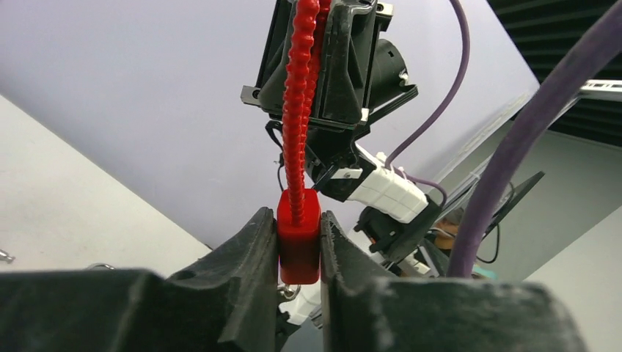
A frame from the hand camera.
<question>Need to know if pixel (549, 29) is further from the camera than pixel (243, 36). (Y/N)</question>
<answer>Y.</answer>
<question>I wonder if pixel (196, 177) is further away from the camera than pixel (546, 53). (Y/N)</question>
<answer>N.</answer>
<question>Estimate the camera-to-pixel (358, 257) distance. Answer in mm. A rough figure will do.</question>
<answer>86 millimeters.</answer>
